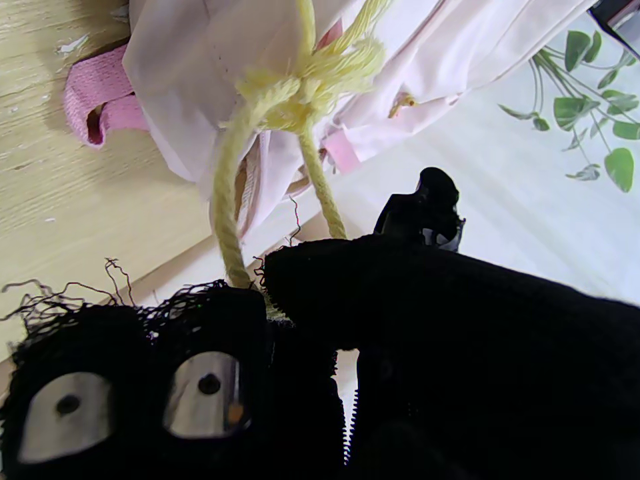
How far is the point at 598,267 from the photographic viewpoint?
679 mm

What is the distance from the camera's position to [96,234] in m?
0.300

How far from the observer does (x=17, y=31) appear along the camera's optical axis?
133mm

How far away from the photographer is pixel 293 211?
56.6cm

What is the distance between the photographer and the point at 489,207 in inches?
26.39

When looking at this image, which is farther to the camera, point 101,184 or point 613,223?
point 613,223

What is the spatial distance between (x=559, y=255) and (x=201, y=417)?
0.735m

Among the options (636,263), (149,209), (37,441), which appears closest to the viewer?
(37,441)

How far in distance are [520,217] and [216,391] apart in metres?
0.717

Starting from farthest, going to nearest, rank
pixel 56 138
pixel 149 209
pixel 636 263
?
pixel 636 263, pixel 149 209, pixel 56 138

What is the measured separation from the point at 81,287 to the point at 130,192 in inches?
6.30

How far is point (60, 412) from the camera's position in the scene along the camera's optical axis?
6.5 cm

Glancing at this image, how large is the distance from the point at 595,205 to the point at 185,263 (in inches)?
31.18

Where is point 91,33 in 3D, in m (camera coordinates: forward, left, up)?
(0.155, 0.104, 0.093)

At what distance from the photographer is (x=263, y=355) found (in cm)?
8.2

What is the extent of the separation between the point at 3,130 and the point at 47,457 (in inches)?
6.75

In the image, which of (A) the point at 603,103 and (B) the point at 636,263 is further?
(A) the point at 603,103

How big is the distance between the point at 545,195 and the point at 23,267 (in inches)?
32.08

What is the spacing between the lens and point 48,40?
0.473 ft

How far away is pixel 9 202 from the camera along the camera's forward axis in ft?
0.664

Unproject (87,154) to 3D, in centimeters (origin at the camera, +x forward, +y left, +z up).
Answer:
(21.5, 14.5, 5.3)

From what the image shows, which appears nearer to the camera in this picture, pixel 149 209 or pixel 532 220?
pixel 149 209

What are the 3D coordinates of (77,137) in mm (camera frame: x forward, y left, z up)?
(199, 140, 59)
